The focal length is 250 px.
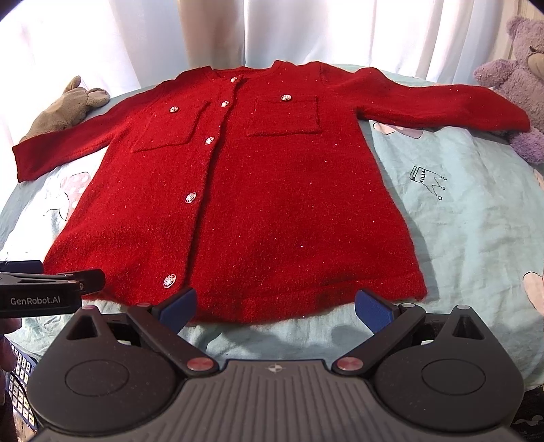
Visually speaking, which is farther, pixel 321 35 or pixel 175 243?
pixel 321 35

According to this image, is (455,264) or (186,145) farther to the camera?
(186,145)

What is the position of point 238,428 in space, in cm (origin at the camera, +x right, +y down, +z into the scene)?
(-0.7, 3.7, 3.7)

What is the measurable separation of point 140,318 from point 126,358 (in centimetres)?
2.6

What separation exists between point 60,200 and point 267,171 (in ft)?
1.314

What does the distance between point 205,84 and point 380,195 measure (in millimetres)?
445

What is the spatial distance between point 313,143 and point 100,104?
62.5cm

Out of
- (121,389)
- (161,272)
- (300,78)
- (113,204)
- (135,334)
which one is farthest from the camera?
(300,78)

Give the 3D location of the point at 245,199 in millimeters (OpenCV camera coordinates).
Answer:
(-33, -36, 286)

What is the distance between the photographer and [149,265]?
251mm

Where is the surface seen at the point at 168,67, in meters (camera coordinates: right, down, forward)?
(-0.287, -0.439, 0.533)

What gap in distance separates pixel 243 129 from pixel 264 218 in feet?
0.582

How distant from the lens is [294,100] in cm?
39.6

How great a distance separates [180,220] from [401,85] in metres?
0.516

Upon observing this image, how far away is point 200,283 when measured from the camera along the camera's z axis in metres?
0.228

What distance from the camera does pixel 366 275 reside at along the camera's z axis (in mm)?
223

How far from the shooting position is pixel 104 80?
54.1 cm

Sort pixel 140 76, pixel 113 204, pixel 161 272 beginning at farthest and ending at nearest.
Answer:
pixel 140 76 > pixel 113 204 > pixel 161 272

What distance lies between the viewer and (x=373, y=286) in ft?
0.713

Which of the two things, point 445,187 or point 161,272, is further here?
point 445,187

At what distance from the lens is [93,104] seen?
1.654 feet

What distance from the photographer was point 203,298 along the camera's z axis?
22.1 centimetres

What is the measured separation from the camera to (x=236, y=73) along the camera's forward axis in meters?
0.491
